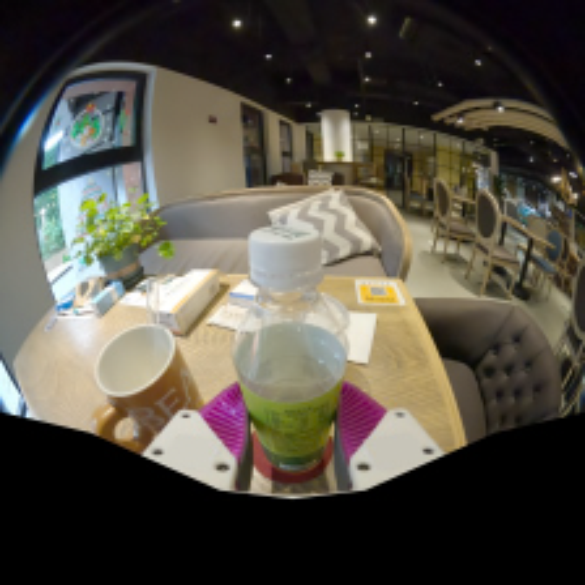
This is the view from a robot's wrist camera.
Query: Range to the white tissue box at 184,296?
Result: 38.6 centimeters
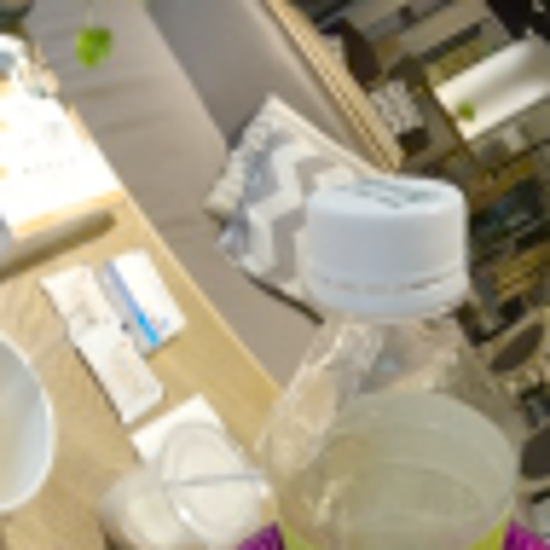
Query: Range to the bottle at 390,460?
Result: 8.1 centimeters
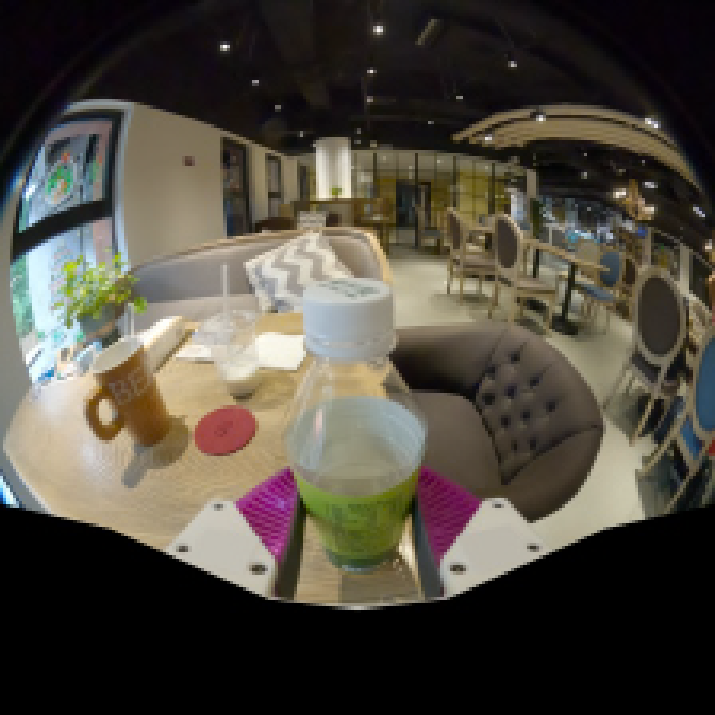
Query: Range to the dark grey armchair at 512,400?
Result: 60.5 centimeters
